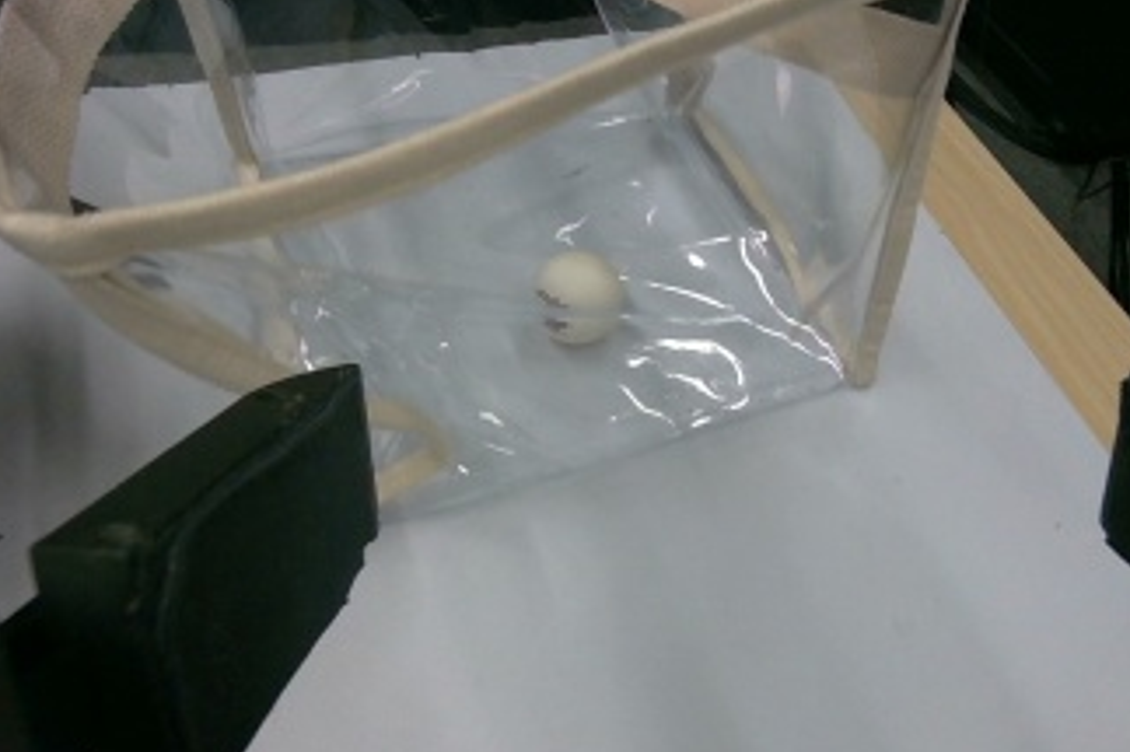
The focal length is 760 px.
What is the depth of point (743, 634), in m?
0.283
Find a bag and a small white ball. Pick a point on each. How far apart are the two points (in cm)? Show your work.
Bag: at (575, 225), depth ≈ 38.4 cm
Small white ball: at (578, 288), depth ≈ 36.2 cm
Gap in the image plane ≈ 3.4 cm
Depth gap = 38.4 − 36.2 = 2.2 cm
Straight-line distance = √(gap in the image plane² + depth gap²) = √(3.4² + 2.2²) = 4.0 cm
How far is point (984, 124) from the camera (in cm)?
151.0
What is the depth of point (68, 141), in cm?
19.8
